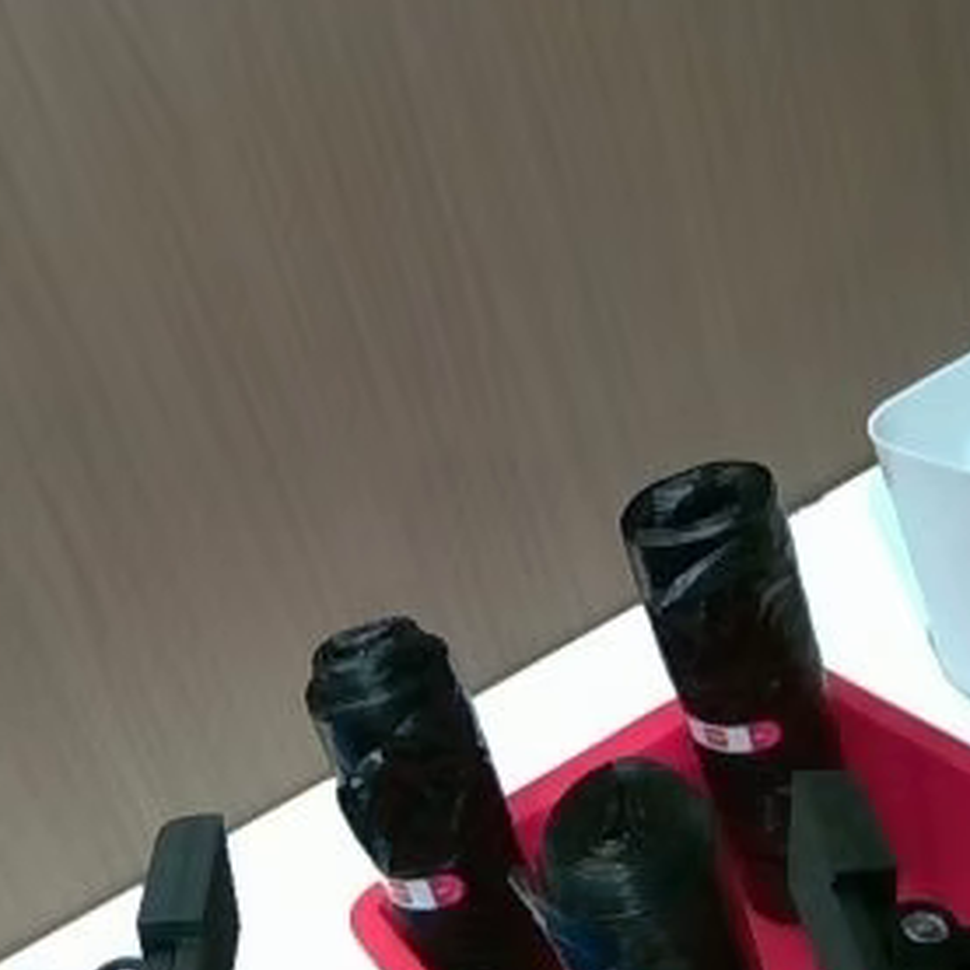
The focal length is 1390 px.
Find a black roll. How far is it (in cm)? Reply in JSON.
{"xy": [421, 793], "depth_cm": 36.3}
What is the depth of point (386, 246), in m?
0.583
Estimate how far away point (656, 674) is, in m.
0.616
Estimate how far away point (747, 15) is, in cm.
64.8
